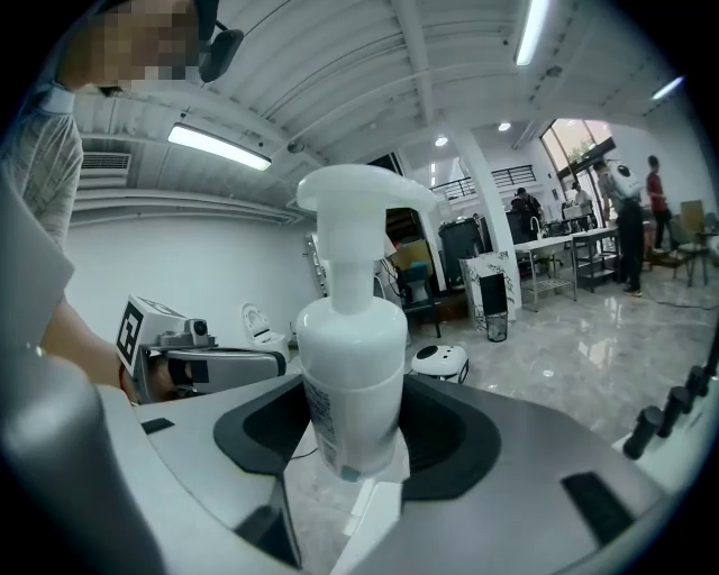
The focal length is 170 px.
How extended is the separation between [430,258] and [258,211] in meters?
2.86

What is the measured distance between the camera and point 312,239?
13.719 ft

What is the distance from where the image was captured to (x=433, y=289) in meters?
2.40

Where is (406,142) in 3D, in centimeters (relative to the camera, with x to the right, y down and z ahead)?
(72.2, -214.6, 192.4)

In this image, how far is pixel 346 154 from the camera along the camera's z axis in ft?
7.24

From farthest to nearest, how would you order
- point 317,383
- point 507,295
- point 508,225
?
point 508,225 → point 507,295 → point 317,383

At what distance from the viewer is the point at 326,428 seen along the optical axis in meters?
0.06

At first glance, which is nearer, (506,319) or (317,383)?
(317,383)

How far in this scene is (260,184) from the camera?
2326 millimetres

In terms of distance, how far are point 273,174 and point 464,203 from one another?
24.725ft

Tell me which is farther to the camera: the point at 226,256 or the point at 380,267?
the point at 226,256

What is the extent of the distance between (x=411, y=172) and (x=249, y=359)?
116.24 inches

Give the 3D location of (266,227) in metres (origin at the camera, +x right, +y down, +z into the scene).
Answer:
(-1.790, -1.277, 3.063)

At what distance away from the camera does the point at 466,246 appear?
2.10m

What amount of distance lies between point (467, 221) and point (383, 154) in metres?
1.60

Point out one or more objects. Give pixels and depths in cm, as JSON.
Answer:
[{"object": "white pump bottle", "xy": [351, 357], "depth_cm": 5.1}]

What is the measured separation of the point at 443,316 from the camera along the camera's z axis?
7.040ft

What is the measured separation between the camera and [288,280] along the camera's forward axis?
334.3 centimetres
